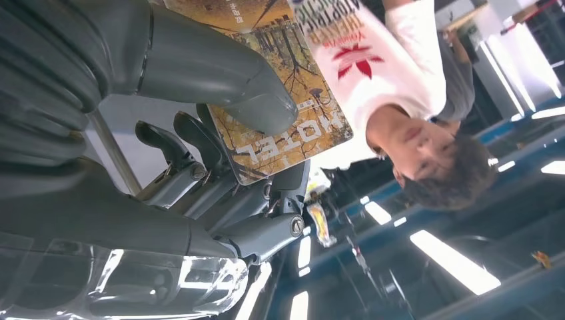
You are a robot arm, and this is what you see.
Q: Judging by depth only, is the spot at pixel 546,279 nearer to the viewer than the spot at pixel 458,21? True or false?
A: true
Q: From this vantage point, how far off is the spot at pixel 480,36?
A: The depth is 2.59 m.
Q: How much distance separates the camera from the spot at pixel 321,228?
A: It's 2.00 m away.
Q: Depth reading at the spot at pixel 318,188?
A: About 2.03 m from the camera.
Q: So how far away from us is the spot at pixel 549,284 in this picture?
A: Close to 1.86 m.
